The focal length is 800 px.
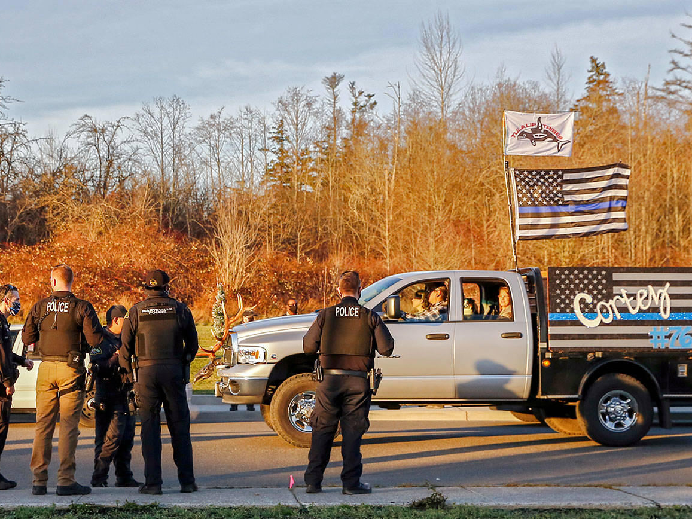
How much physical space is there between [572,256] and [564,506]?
86.4 feet

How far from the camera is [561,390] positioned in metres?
10.1

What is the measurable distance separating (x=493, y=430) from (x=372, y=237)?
2836cm

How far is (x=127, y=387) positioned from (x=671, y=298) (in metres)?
6.81

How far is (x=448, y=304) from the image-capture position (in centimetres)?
1029

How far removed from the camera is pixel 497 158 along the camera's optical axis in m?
37.9

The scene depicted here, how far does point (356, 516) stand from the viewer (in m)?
5.91

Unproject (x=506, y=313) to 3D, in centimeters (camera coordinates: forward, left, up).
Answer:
(1033, -209, -70)

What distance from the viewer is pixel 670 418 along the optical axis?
33.3 feet

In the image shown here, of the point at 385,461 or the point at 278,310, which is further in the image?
the point at 278,310

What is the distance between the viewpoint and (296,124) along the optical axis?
1996 inches

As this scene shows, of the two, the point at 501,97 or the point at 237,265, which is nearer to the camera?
the point at 237,265

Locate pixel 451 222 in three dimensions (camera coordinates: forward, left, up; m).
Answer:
(36.49, -4.83, 1.72)

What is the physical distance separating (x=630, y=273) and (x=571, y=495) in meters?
4.09

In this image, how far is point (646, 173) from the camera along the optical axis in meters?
37.4

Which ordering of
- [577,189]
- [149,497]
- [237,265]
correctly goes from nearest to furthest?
[149,497]
[577,189]
[237,265]

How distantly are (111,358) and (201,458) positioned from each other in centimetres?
247

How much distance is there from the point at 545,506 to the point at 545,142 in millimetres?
9475

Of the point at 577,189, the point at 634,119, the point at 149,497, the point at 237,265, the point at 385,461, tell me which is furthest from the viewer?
the point at 634,119

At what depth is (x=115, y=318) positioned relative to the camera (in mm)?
8175

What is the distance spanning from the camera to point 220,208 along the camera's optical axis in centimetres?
3519

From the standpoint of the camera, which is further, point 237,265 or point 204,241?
point 204,241

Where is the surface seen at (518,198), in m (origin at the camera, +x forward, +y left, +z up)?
(13.10, -2.85, 1.01)
